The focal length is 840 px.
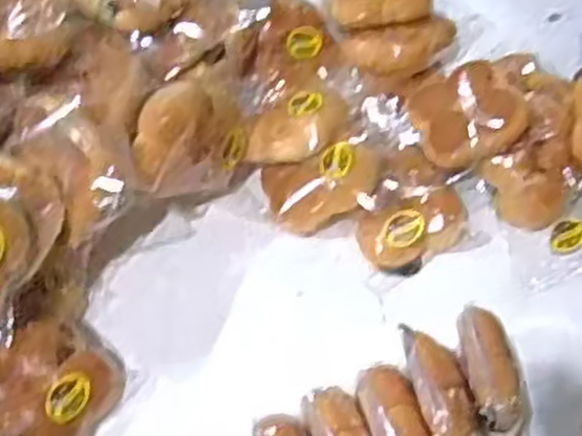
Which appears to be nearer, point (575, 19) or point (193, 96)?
point (193, 96)

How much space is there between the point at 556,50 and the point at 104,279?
530mm

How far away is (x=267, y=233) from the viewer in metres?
0.81

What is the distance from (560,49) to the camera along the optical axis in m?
0.90

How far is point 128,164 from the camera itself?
0.73 m

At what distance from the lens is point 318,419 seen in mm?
636

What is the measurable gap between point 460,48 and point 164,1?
12.75 inches

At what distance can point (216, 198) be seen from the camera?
829 millimetres

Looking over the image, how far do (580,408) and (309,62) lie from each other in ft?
1.41

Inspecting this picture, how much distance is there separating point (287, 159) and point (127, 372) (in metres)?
0.24

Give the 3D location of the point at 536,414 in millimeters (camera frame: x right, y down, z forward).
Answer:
(215, 172, 721)

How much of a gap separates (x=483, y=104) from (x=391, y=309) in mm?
209

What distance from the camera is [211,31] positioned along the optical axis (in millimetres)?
821

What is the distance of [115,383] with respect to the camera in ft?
2.43

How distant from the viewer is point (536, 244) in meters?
0.79

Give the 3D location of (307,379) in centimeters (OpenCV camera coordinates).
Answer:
(1.5, 14.8, 75.4)

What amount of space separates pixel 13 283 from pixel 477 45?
1.785 ft

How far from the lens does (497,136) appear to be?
2.530 feet

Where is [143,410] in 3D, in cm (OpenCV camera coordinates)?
(-13.1, 17.1, 73.6)
